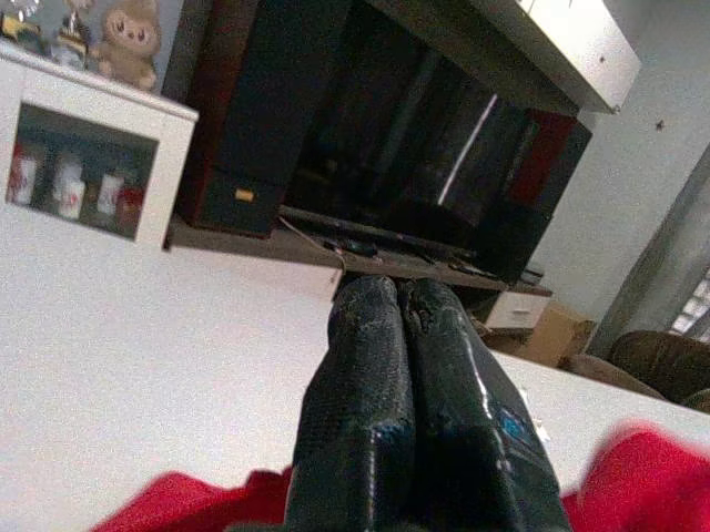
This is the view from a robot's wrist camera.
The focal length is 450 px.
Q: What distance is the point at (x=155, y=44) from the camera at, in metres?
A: 1.121 metres or so.
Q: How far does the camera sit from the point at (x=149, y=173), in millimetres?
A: It's roughly 984 millimetres from the lens.
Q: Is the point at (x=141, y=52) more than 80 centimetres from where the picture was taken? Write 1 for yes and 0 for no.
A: 1
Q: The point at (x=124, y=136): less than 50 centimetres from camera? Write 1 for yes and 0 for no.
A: 0
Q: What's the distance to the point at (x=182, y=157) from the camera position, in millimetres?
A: The point at (x=182, y=157) sits about 1003 millimetres away.
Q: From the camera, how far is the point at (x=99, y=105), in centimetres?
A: 88.0 centimetres from the camera.
